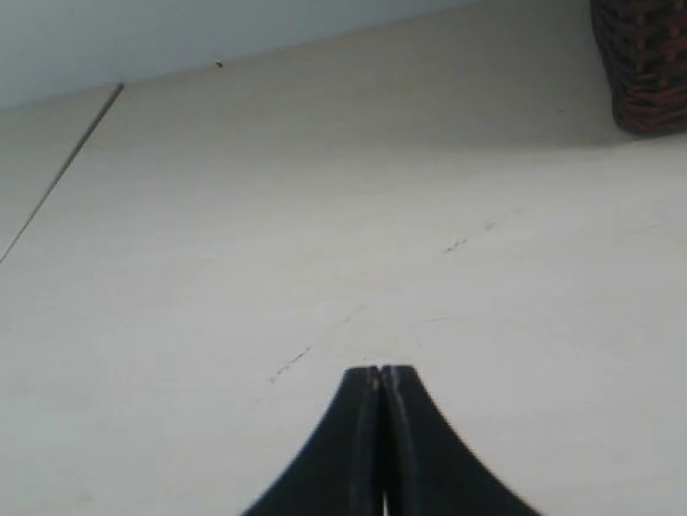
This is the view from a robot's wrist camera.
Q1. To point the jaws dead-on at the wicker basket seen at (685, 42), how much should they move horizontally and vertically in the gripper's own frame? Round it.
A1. The gripper should go 18 cm right and 6 cm up.

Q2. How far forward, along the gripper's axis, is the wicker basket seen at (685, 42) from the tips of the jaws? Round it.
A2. 27 cm along the approach axis.

